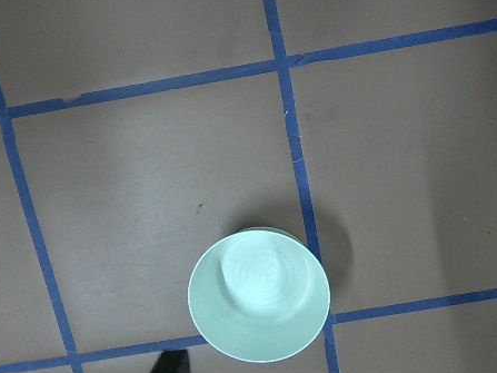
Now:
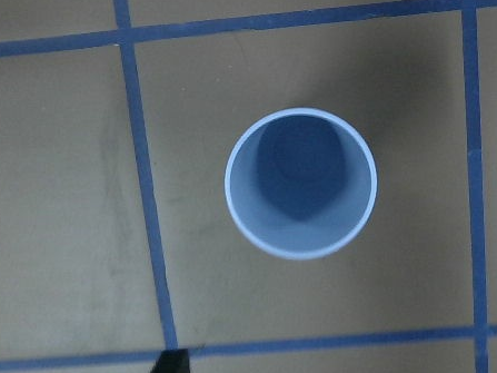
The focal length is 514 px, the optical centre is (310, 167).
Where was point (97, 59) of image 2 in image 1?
out of view
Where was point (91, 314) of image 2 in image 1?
[204, 31]
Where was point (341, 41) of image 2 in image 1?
out of view
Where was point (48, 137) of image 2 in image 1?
out of view
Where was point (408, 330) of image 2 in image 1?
[496, 19]
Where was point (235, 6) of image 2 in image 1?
out of view
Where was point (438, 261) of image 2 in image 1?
out of view
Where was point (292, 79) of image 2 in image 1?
out of view
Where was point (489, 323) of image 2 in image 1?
out of view
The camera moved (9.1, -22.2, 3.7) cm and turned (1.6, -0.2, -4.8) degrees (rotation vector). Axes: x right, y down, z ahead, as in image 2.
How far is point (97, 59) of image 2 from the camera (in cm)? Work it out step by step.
In image 1: out of view, so can't triangulate
Depth by eye ≈ 35.9 cm
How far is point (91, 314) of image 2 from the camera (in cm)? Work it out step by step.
In image 1: (204, 31)
Lens distortion: small
Without the rotation = (204, 31) rotated by (-1.6, 0.2, 4.8) degrees = (218, 38)
Disparity in y = 38 - 314 = -276 px
Pixels from centre = 38 - 167 = -129 px
Depth = (focal length · move down - pixels from centre · move ahead) / disparity = (514 · (-22.2) - (-129) · 3.7) / (-276) = (-11410.8 - (-477.3)) / (-276) = -10933.5 / (-276) = 39.6 cm
